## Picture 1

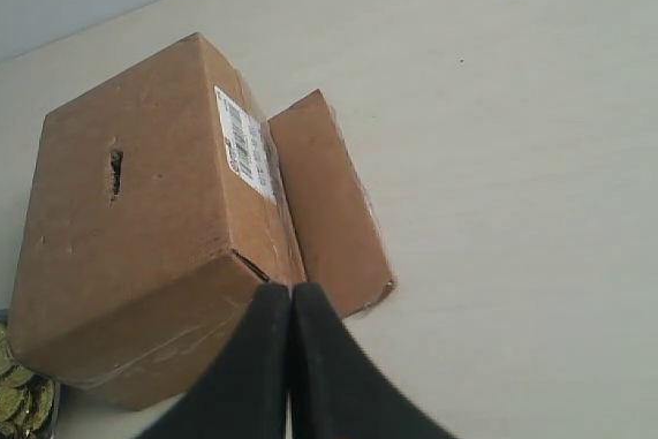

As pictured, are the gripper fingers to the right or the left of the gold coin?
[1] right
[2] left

1

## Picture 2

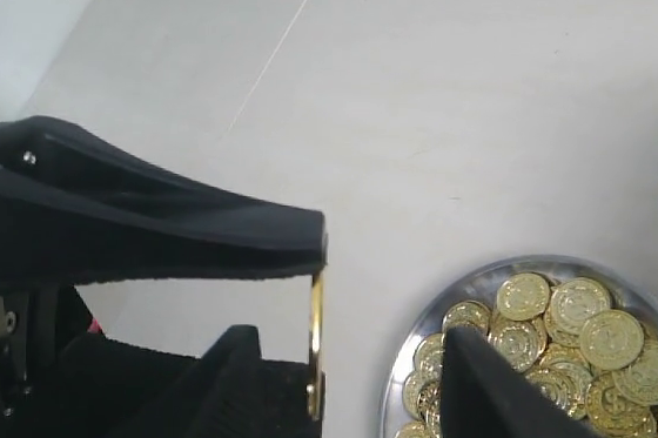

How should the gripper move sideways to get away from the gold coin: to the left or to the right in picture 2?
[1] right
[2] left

2

